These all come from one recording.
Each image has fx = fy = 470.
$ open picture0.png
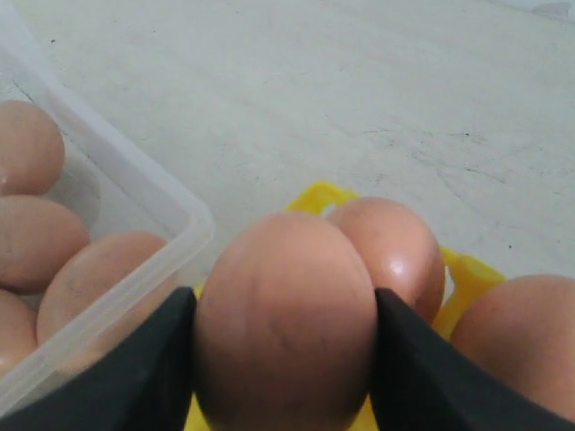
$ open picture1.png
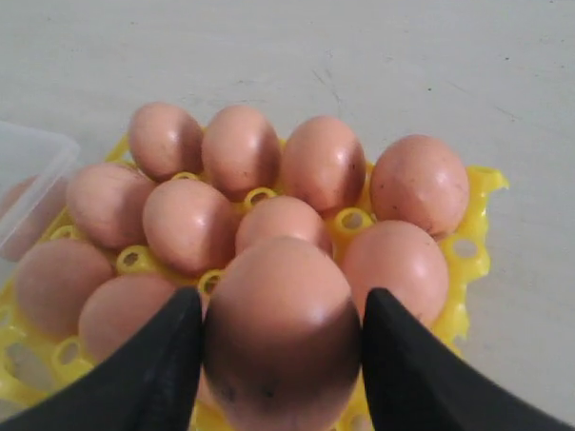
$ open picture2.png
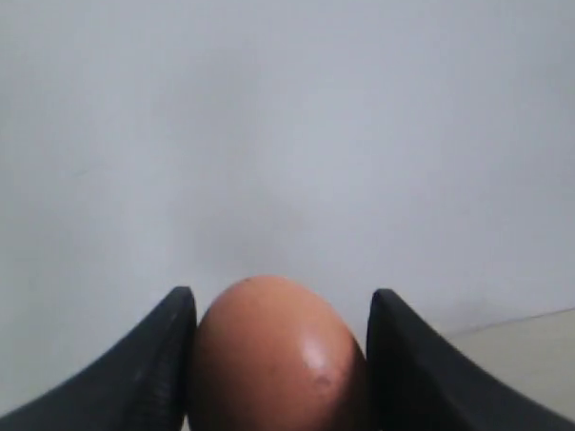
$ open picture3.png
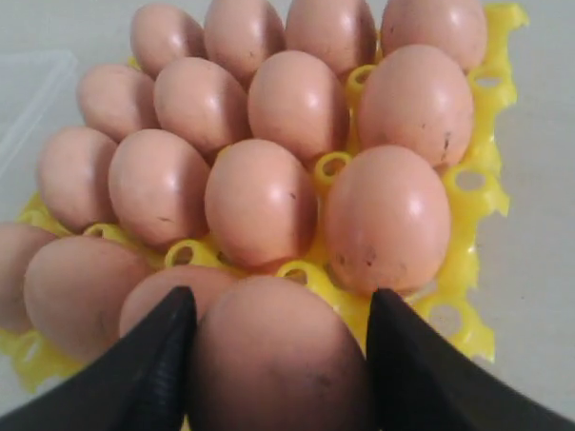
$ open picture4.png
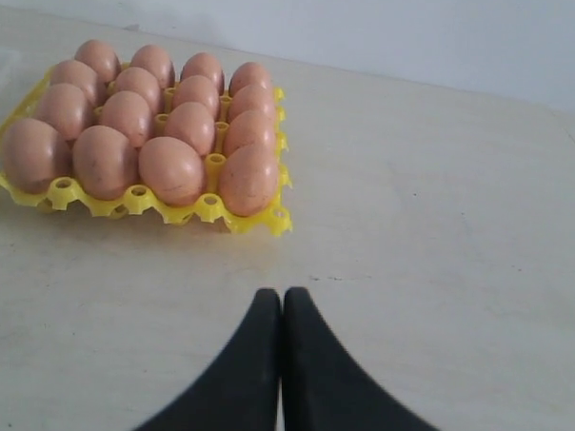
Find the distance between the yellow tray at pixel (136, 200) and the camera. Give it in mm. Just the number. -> 321
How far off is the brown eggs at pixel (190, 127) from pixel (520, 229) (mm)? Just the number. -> 314
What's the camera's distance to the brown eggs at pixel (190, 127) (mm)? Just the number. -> 361
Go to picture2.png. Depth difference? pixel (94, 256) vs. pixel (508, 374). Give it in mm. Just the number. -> 100
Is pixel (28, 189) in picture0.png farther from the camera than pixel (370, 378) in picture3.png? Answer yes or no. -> yes
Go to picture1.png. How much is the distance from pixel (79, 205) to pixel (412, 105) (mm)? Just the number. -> 209
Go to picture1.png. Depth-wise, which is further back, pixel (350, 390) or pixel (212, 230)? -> pixel (212, 230)
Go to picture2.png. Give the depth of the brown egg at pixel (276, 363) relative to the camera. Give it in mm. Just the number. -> 101
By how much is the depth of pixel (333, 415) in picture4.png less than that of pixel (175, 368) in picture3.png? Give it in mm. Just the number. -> 32
